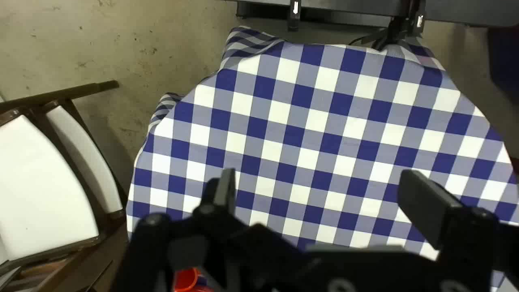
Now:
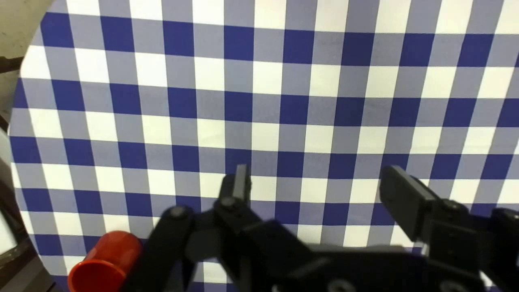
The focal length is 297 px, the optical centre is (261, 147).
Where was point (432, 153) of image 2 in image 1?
hidden
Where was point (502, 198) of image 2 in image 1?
hidden
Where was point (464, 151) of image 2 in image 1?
hidden
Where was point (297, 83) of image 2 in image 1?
[333, 128]
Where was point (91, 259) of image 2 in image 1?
hidden
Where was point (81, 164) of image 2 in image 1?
[179, 158]
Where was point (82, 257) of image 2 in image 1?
hidden
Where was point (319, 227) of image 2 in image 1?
hidden
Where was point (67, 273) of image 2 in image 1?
hidden
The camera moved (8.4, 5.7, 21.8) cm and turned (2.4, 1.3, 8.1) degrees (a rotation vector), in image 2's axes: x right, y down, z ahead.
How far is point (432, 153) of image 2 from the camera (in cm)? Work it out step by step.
Same point in image 1: hidden, so can't triangulate
Estimated depth ≈ 46.1 cm
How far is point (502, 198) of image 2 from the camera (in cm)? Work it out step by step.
Same point in image 1: hidden, so can't triangulate
Estimated depth ≈ 48.8 cm
